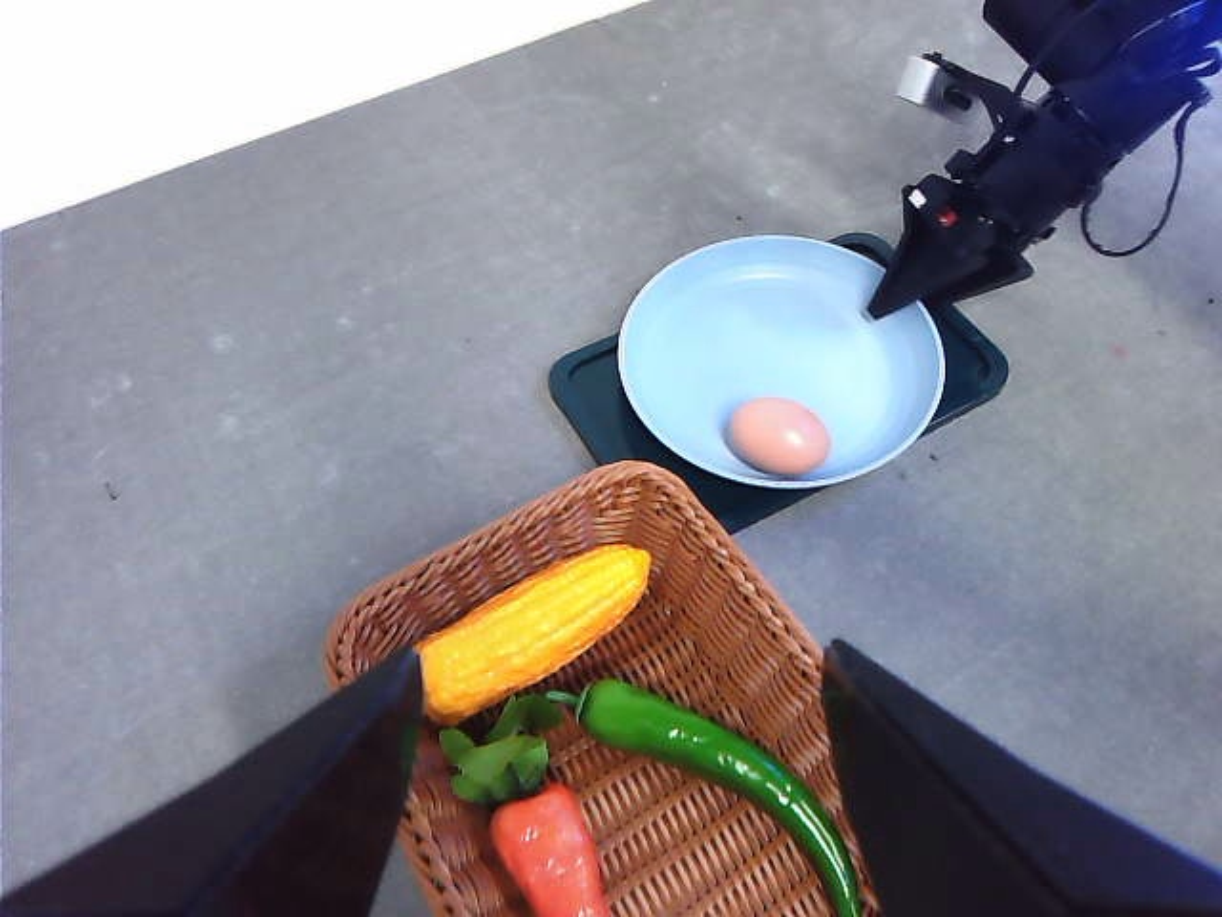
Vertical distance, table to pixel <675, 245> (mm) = 0
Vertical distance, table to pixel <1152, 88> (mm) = 192
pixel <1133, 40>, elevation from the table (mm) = 208
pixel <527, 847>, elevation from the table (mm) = 50
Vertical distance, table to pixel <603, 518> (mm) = 45
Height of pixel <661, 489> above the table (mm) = 63
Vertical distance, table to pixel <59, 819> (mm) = 0
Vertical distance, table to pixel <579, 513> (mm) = 53
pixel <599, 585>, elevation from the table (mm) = 54
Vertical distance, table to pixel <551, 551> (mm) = 41
